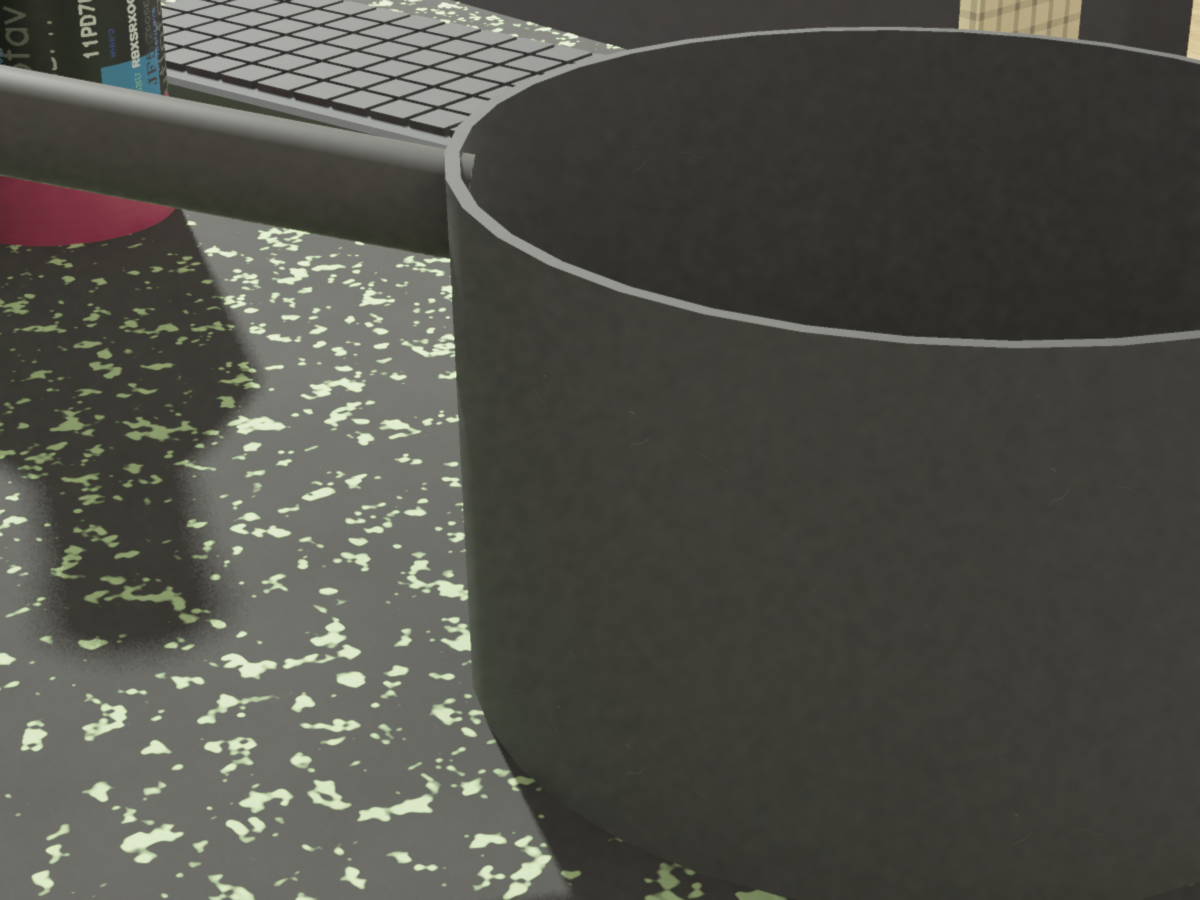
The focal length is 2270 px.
(1) What's the distance from my viewpoint to point [455, 573]? Use a full sentence.
Solution: The depth of point [455, 573] is 21.1 in.
(2) which one closer to camera, point [290, 31] or point [1151, 277]? Use a full sentence.
Solution: Between point [290, 31] and point [1151, 277], the one closer to the camera is point [1151, 277].
(3) What is the distance between the camera and point [106, 20]? Use a full sentence.
Solution: Relative to the camera, point [106, 20] sits at a depth of 28.2 in.
(4) Estimate the camera's range to point [1190, 810]. Use a full sentence.
Solution: Point [1190, 810] appears at a camera distance of 16.5 in.
(5) How far would I have to move to get from point [290, 31] to point [1151, 277] in a straight line? Use a full sentence.
Solution: Taking depth into account, point [290, 31] and point [1151, 277] are 18.5 in apart.
(6) What's the z-distance of point [510, 160] from the camera? Use a full sentence.
Solution: The camera's distance to point [510, 160] comes out to 19.6 in.
(7) Distance between point [1190, 810] and point [510, 160] please
Use a full sentence.
Solution: distance from point [1190, 810] to point [510, 160] is roughly 7.8 in
